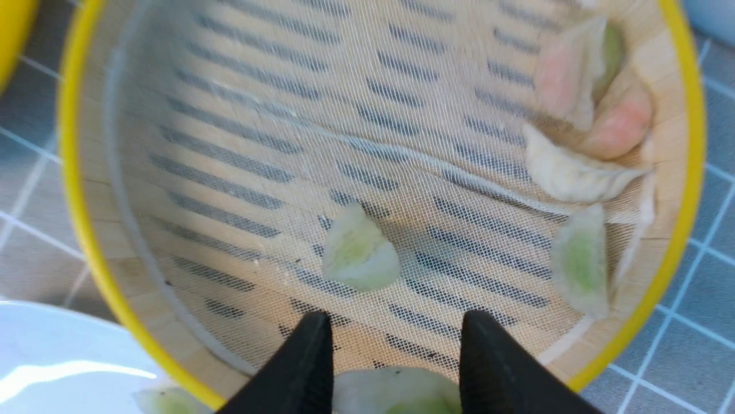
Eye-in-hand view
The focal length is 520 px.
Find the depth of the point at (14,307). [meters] The distance from the camera to the point at (14,307) is 0.25 m.
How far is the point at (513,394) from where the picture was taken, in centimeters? The distance between the lens and the point at (513,394) is 8 cm.
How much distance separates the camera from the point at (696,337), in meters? From the lens, the point at (696,337) is about 0.26 m away.
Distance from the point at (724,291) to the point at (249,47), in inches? The 3D distance between the point at (249,47) and the point at (724,291) comes to 11 in.
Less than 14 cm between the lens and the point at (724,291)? no
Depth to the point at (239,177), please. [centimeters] The depth of the point at (239,177) is 26 cm.
